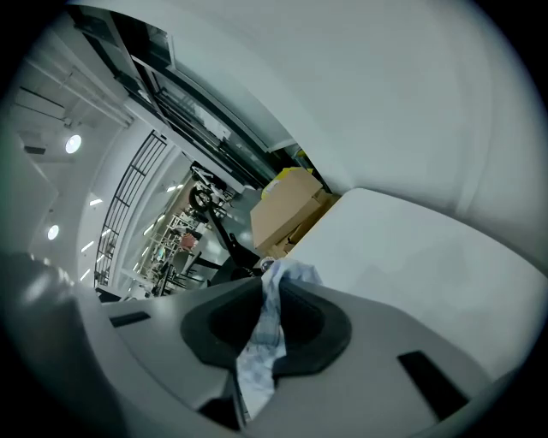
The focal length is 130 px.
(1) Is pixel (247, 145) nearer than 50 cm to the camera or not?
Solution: No
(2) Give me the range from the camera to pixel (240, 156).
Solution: 178.4 cm
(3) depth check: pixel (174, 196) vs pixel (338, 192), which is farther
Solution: Pixel (174, 196)
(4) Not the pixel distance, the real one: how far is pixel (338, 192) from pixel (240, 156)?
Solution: 174.6 cm
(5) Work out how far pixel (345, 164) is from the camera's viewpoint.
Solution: 27.5 cm
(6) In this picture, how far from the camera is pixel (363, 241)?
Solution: 23.1 cm
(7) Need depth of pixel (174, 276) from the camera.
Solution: 291.2 cm
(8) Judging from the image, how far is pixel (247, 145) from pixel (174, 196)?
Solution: 380.0 cm
